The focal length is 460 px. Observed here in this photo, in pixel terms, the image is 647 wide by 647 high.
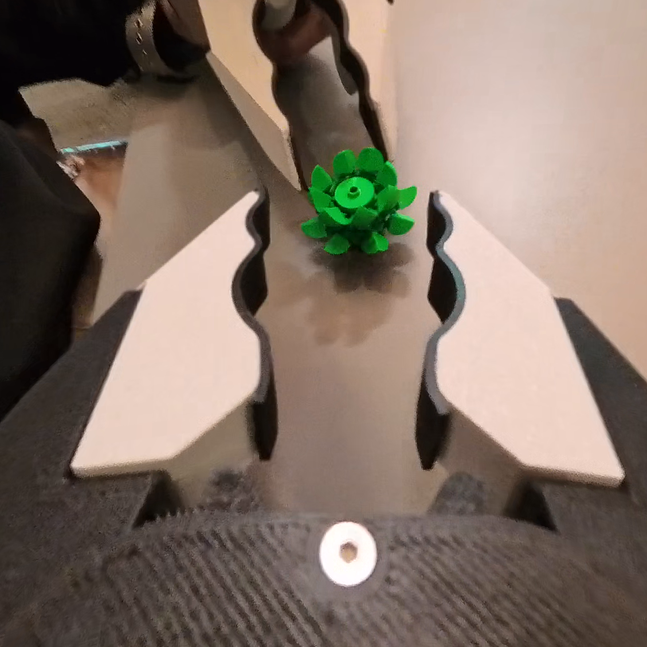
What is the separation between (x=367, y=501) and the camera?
165 mm

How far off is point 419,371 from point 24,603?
0.137m

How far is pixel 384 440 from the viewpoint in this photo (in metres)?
0.170

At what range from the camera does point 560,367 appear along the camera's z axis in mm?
77

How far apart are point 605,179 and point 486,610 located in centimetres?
19.8

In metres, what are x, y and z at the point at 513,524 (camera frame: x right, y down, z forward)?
(0.022, 0.022, 0.057)

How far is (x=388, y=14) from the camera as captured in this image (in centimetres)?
16.6

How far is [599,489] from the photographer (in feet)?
0.208

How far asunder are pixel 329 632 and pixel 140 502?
28 millimetres

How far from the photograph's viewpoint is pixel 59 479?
6.8 centimetres

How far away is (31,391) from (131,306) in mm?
21

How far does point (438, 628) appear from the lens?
5.1 cm

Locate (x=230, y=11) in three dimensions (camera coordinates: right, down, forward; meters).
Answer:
(-0.036, -0.123, 0.163)

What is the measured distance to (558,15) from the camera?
0.771ft

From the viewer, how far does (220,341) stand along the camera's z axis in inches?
3.31

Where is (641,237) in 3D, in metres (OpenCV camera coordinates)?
(0.129, -0.036, 0.174)
